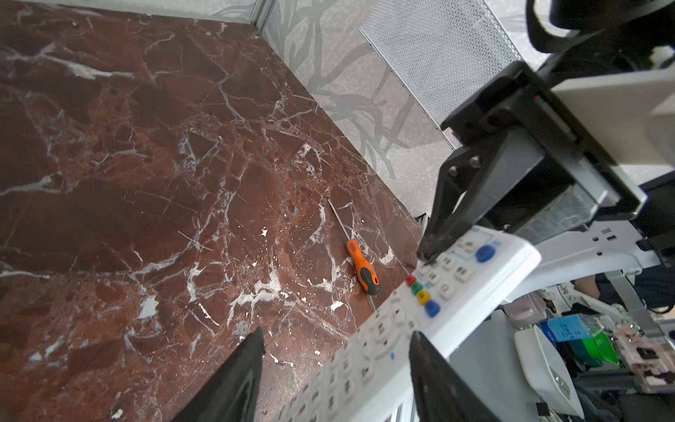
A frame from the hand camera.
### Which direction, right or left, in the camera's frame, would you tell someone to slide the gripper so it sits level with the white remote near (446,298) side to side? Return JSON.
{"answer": "right"}

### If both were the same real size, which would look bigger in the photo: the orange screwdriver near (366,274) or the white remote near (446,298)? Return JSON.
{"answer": "the white remote"}

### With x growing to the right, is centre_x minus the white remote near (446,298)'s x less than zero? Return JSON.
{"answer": "yes"}

